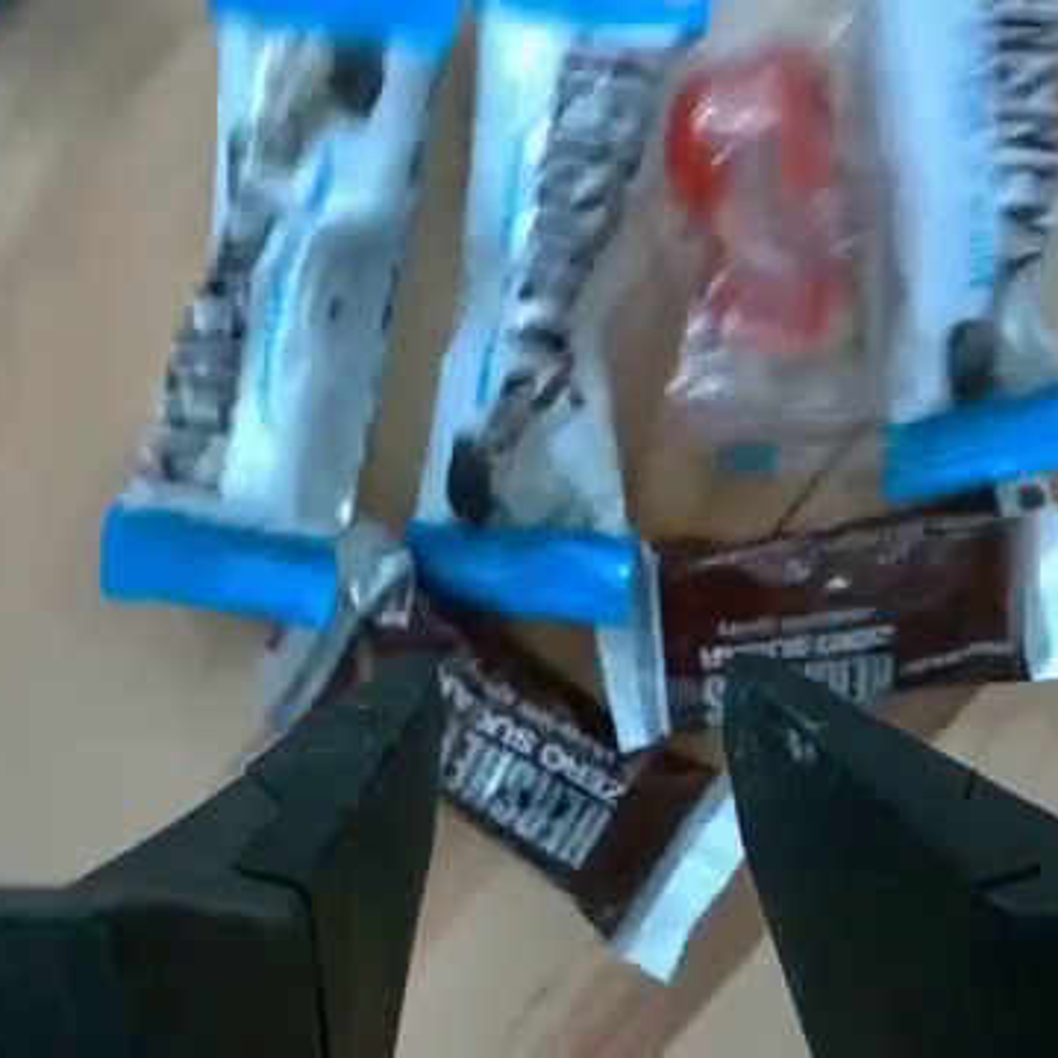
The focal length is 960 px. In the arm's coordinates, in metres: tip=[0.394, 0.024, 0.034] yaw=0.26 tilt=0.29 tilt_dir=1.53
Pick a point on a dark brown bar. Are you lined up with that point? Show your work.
Dark brown bar: pixel (545, 800)
Going straight down, the gripper lands at: (557, 652)
Error right in the image ≈ -0.002 m
Error up in the image ≈ -0.020 m
Image right, in the arm's axes = (cos(yaw), sin(yaw)) = (cos(0.26), sin(0.26)) = (0.966, 0.257)
Image up, in the arm's axes = (-sin(yaw), cos(yaw)) = (-0.257, 0.966)
Move = error right * image right + error up * image up = -0.002 * (0.966, 0.257) + (-0.020) * (-0.257, 0.966) = (0.003, -0.020) m
Goal = tip + move = (0.394, 0.024) + (0.003, -0.020) = (0.397, 0.004) m
Length of the move = sqrt(0.003^2 + (-0.020)^2) = 0.02022 m
Lined up (within 0.02 m)? 0.02022 >= 0.02, so no
